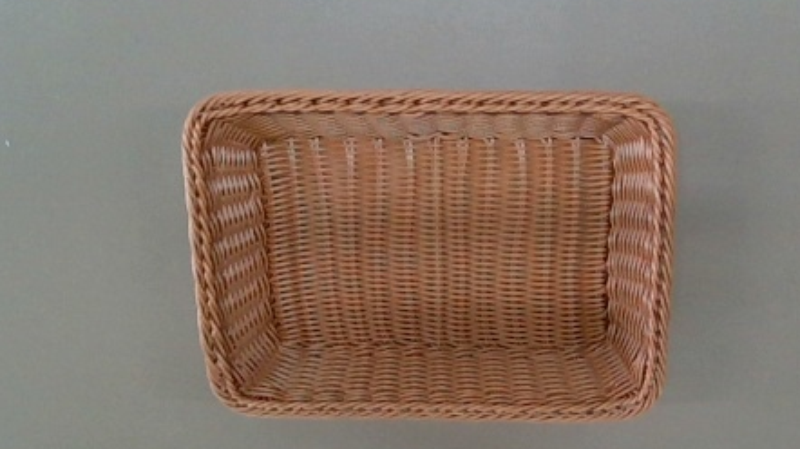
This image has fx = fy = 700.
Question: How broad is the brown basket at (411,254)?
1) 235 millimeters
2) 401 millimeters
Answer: 1) 235 millimeters

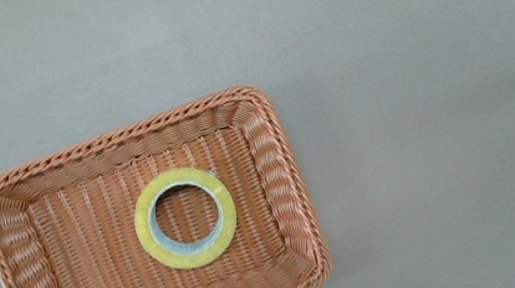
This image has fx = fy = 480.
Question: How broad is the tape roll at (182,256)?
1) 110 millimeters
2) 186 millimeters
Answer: 1) 110 millimeters

